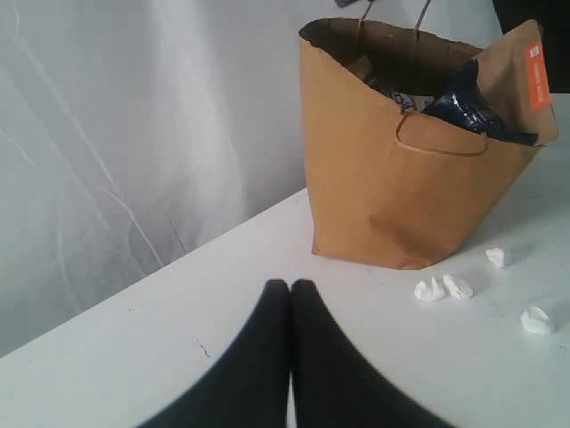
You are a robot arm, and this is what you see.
- What's farther from the viewpoint: the spot at (503, 229) or the spot at (67, 101)?
- the spot at (67, 101)
- Distance between the spot at (84, 67) and the spot at (67, 101) please
- 5.9 cm
- please estimate depth for the spot at (91, 235)
- 74.8 cm
- Which of the two, the spot at (84, 67) or the spot at (525, 40), is further from the camera?
- the spot at (84, 67)
- What distance separates the spot at (440, 188) from the camera?
- 43.0 cm
- Depth to the spot at (222, 242), please.
- 76.7 cm
